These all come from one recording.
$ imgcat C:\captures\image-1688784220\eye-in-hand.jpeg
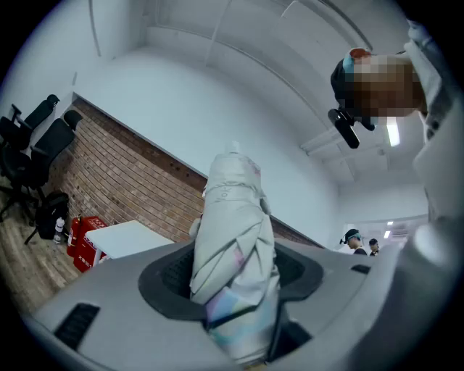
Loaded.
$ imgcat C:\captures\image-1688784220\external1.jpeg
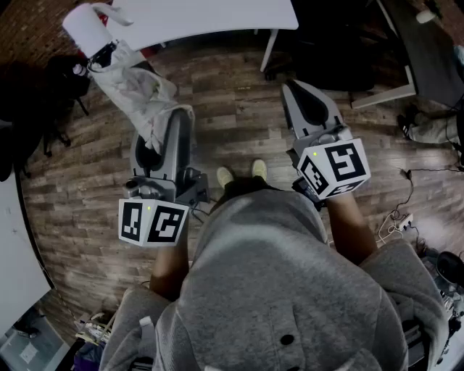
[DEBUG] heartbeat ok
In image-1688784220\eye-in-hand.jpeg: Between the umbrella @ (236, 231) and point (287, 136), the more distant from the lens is point (287, 136).
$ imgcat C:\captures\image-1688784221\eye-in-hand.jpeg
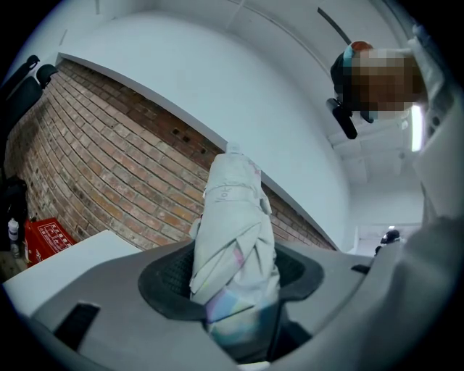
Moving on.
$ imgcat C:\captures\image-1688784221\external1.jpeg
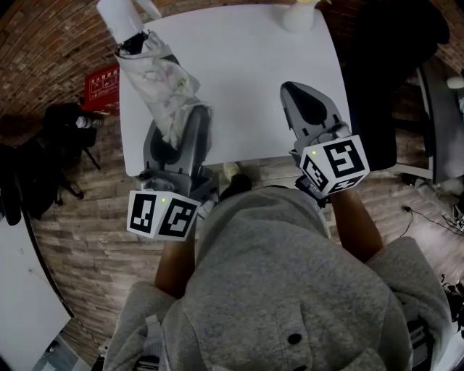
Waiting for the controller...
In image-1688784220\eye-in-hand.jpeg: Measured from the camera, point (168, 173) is 100cm away.
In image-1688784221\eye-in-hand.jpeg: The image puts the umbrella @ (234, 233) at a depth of 8cm.
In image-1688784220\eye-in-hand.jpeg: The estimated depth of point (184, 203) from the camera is 101cm.
